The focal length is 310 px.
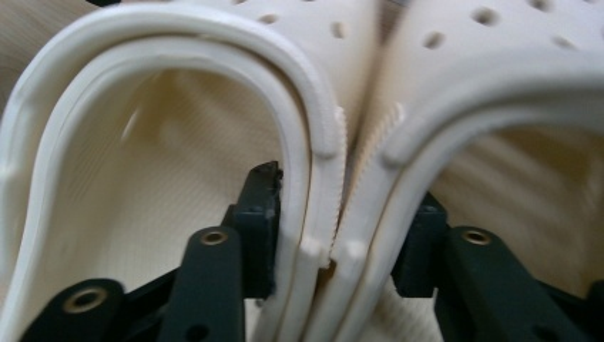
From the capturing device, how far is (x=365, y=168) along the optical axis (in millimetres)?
74

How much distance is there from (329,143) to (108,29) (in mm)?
61

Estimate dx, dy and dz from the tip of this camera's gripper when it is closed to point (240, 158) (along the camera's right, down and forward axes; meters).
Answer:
(-0.043, -0.013, 0.061)

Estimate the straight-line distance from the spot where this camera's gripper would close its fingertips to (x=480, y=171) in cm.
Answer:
8.3

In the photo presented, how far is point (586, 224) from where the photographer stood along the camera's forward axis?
0.397 ft

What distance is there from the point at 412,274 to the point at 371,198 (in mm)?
23

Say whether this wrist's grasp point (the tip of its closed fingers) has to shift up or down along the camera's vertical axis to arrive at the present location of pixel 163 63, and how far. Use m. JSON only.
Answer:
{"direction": "up", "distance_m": 0.034}

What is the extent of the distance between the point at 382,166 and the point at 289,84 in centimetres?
3.0

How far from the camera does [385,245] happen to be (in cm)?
7.6

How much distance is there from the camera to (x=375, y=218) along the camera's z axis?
0.07 meters

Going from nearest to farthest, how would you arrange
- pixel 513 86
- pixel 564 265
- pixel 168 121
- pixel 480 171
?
pixel 513 86, pixel 564 265, pixel 480 171, pixel 168 121

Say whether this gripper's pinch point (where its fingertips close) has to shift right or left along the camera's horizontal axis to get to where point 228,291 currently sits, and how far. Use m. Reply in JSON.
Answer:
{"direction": "left", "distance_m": 0.022}

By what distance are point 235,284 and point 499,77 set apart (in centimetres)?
6.8

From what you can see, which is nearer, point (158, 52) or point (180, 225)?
point (158, 52)

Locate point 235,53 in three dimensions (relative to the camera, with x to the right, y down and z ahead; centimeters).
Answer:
(-1.6, -2.9, 7.6)

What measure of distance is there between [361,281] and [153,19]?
0.270 ft

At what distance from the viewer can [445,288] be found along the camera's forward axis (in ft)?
0.24

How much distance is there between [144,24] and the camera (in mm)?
75

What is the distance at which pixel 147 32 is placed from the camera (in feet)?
0.25

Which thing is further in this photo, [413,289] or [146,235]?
[146,235]

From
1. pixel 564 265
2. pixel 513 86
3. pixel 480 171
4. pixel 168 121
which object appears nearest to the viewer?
pixel 513 86

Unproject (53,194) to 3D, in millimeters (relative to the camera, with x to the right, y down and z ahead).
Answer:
(-75, 7, 93)

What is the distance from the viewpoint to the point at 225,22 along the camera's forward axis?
0.07m

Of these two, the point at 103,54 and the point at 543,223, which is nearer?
the point at 103,54

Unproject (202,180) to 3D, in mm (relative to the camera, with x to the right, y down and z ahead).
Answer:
(-54, 5, 171)

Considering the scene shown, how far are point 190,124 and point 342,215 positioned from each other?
0.416 feet

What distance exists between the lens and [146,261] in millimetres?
154
